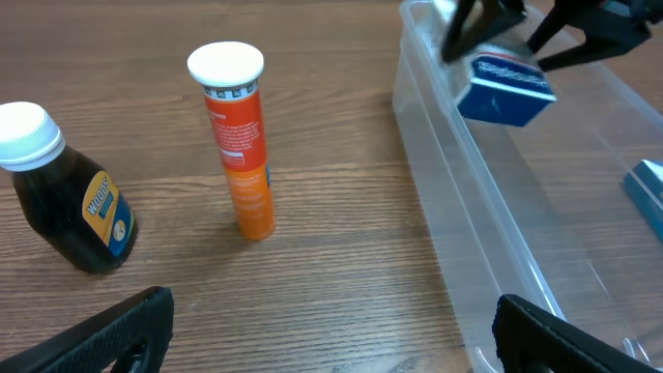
[INFO] lateral correction for the white cap seen at [31, 135]: Left.
[INFO] Image-frame vertical shift to point the fingers at the white cap seen at [31, 135]: Up.
[INFO] the white cap seen at [31, 135] approach depth from the fingertips: 80 mm.
